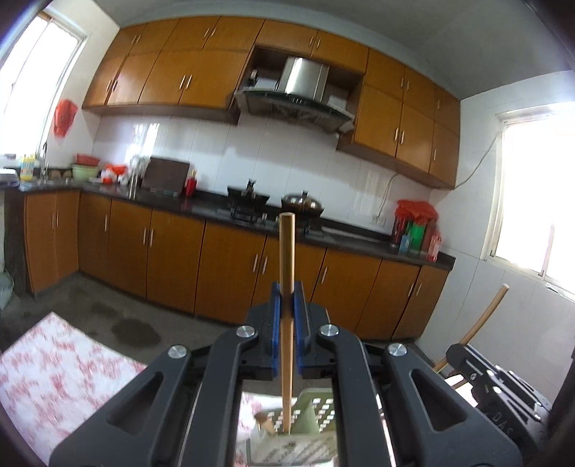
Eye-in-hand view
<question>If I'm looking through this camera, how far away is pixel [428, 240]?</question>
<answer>166.8 cm</answer>
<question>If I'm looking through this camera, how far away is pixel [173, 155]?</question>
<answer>168.4 cm</answer>
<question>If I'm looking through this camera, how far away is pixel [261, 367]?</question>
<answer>6.2 cm</answer>
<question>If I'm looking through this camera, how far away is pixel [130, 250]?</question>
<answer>123.5 cm</answer>
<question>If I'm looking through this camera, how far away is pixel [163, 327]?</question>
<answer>118.2 cm</answer>
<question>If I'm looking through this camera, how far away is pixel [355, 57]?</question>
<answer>129.3 cm</answer>
